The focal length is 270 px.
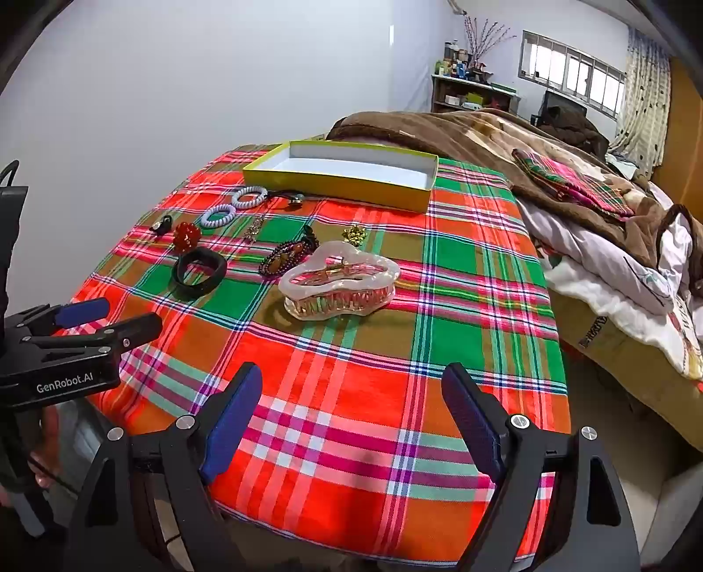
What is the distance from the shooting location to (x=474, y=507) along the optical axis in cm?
11.2

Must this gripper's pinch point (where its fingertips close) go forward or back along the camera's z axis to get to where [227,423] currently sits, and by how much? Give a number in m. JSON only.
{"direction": "back", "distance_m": 0.054}

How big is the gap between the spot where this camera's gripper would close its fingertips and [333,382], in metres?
0.05

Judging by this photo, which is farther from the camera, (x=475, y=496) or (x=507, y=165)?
(x=507, y=165)

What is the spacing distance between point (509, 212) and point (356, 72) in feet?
4.70

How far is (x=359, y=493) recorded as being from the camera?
0.12 metres

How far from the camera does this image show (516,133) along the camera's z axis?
808 millimetres

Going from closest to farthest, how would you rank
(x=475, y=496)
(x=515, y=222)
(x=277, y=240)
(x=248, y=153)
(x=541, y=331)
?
(x=475, y=496) → (x=541, y=331) → (x=277, y=240) → (x=515, y=222) → (x=248, y=153)

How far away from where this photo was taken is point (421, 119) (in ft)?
2.02

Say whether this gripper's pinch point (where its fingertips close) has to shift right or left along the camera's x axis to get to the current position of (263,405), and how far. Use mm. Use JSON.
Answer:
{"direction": "left", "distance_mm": 58}

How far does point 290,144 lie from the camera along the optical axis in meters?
0.45

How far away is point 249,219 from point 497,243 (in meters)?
0.30

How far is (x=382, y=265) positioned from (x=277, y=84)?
119.0 centimetres

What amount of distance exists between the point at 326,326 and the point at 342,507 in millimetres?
132

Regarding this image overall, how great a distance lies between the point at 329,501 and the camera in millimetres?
122

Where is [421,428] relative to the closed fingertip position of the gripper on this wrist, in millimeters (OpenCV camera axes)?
(44, 47, 22)

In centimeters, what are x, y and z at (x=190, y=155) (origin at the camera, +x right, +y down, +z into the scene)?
(-60.7, -53.5, 79.8)

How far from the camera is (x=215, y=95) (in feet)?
2.38

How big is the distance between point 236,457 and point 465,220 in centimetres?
33.7

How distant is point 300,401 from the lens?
16.5cm

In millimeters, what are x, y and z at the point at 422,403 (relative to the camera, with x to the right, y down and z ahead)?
(48, 71, 163)

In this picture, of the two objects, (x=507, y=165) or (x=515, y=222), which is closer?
(x=515, y=222)

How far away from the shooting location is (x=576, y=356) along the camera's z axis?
1.563ft

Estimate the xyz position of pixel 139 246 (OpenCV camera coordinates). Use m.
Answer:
(-0.295, -0.070, 0.293)

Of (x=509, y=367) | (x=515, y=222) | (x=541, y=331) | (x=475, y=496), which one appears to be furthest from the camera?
(x=515, y=222)

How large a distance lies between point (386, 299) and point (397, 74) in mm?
1962

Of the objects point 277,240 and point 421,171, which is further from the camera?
point 421,171
